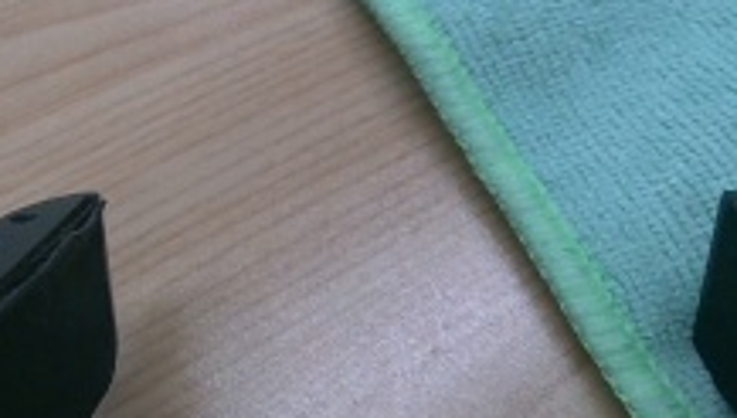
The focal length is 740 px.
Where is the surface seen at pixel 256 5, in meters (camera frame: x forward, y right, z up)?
(0.137, -0.021, 0.037)

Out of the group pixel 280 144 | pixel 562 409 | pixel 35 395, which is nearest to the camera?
pixel 35 395

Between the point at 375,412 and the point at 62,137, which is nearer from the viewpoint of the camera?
the point at 375,412

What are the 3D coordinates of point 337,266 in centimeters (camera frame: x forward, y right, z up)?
(11.1, -0.5, -0.9)

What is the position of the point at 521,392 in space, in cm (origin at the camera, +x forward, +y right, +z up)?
(10.1, 2.1, -2.5)

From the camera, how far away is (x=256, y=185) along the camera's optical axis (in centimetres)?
11.9

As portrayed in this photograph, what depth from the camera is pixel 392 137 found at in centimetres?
12.2

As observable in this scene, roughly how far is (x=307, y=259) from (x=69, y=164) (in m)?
0.04

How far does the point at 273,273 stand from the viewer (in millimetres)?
111

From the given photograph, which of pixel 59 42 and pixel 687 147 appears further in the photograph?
pixel 59 42

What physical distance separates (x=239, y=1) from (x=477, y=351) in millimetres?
78

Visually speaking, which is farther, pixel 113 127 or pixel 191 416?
pixel 113 127

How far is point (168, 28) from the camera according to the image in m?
0.14

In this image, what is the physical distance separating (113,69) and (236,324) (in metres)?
0.06

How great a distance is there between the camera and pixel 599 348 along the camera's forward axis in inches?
4.03

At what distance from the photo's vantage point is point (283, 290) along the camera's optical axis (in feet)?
0.36

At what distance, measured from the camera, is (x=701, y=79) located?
0.12 meters

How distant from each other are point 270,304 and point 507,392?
36mm

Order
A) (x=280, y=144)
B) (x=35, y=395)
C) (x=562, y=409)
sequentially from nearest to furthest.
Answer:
1. (x=35, y=395)
2. (x=562, y=409)
3. (x=280, y=144)

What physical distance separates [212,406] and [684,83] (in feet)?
0.30

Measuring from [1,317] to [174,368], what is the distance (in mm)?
39

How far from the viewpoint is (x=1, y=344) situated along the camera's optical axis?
0.224 ft

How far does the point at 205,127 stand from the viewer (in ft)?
0.41
